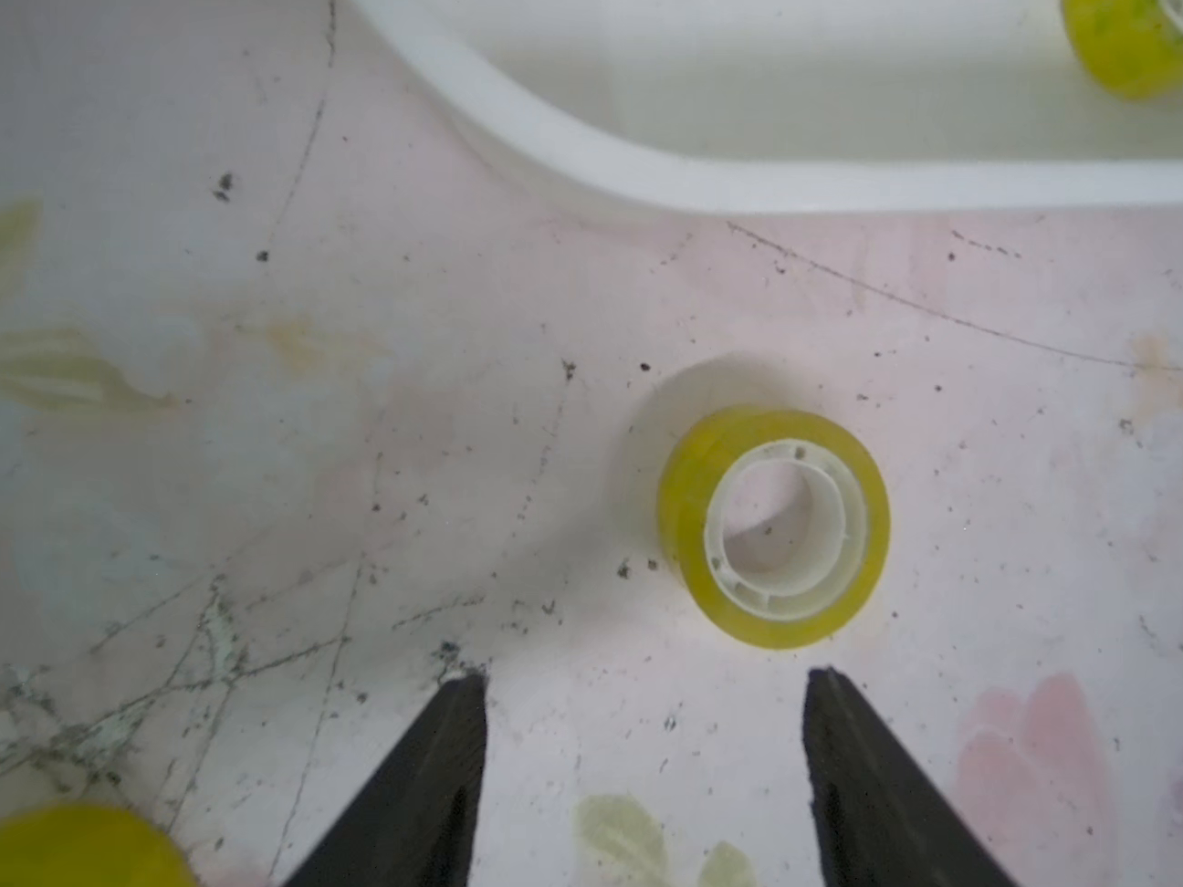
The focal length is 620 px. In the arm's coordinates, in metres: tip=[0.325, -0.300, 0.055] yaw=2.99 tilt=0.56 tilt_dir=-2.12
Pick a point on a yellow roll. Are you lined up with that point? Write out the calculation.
Yellow roll: pixel (780, 609)
Spot straight below the gripper: (605, 621)
Error right in the picture ≈ 0.034 m
Error up in the picture ≈ 0.004 m
Picture right, in the arm's axes = (cos(yaw), sin(yaw)) = (cos(2.99), sin(2.99)) = (-0.989, 0.151)
Picture up, in the arm's axes = (-sin(yaw), cos(yaw)) = (-0.151, -0.989)
Move = error right * picture right + error up * picture up = 0.034 * (-0.989, 0.151) + 0.004 * (-0.151, -0.989) = (-0.034, 0.001) m
Goal = tip + move = (0.325, -0.300) + (-0.034, 0.001) = (0.291, -0.299) m
Distance to move = sqrt((-0.034)^2 + 0.001^2) = 0.034 m
Lined up (within 0.02 m)? 0.034 >= 0.02, so no
